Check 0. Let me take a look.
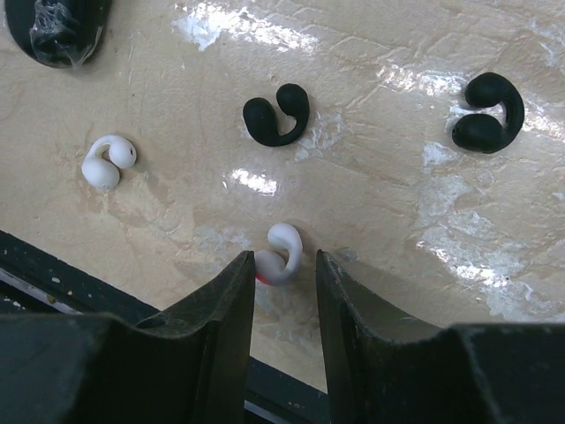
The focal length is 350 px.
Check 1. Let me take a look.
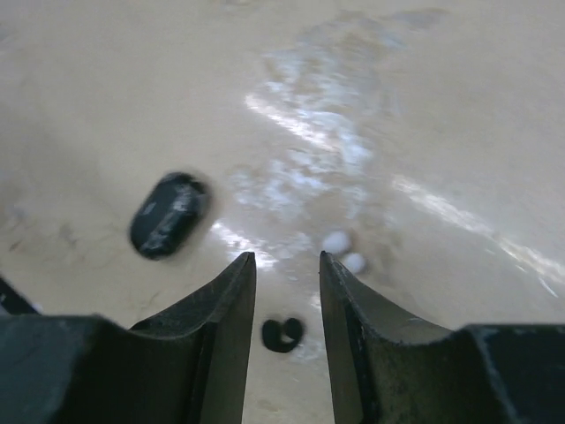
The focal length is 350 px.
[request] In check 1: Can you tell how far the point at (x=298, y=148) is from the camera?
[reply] Maybe 228 millimeters.
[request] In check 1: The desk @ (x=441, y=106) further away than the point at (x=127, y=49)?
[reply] no
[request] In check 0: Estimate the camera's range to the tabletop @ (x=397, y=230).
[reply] That's 144 millimeters.
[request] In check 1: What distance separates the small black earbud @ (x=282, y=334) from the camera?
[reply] It's roughly 223 millimeters from the lens.
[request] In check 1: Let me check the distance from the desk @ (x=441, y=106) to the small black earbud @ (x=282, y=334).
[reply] It comes to 170 millimeters.
